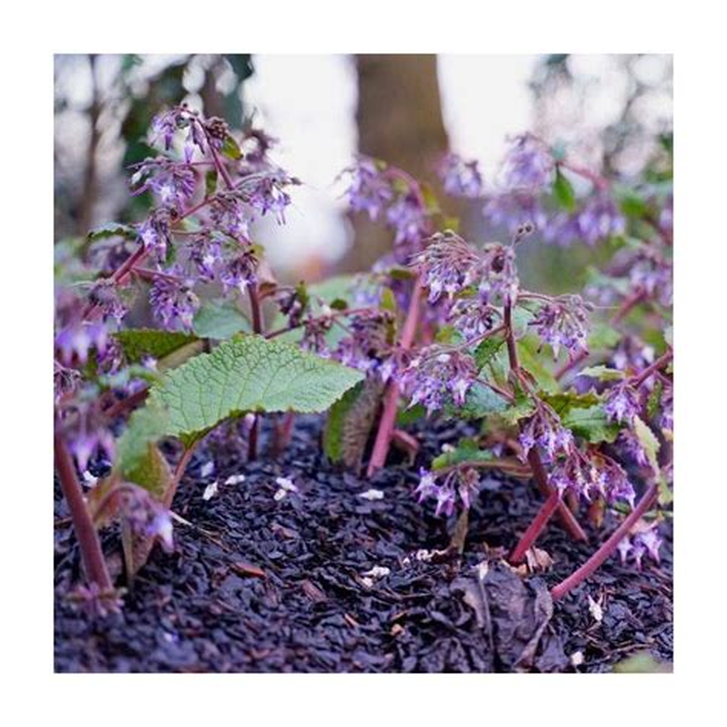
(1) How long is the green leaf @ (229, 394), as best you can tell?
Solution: Approximately 149 millimeters.
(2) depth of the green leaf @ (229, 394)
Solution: Approximately 968 millimeters.
